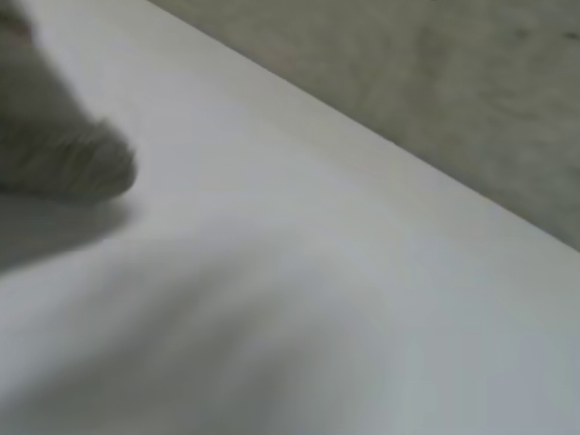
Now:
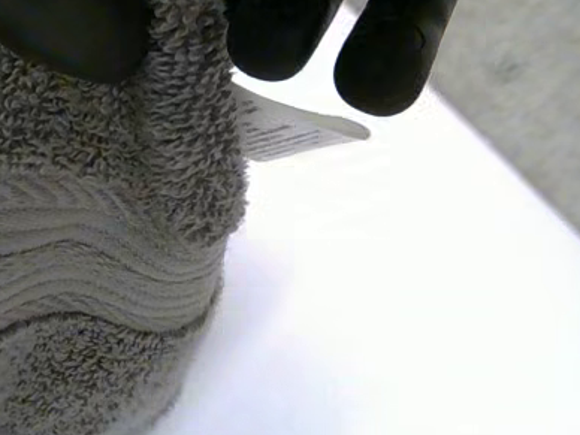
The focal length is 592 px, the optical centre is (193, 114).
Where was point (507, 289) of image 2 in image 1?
out of view
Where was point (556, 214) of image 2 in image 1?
out of view
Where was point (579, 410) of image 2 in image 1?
out of view
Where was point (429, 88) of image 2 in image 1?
[506, 210]
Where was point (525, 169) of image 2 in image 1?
out of view
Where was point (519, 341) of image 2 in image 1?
out of view
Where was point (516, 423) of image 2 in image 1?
out of view
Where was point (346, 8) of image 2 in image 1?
[378, 136]
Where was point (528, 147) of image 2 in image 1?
out of view
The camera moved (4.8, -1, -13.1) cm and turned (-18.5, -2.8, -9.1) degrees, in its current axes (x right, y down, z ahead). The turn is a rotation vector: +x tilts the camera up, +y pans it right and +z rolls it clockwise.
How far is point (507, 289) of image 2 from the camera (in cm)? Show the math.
Same point in image 1: out of view, so can't triangulate
Depth ≈ 49.5 cm
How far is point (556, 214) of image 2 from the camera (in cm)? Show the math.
Same point in image 1: out of view, so can't triangulate
Depth ≈ 62.2 cm
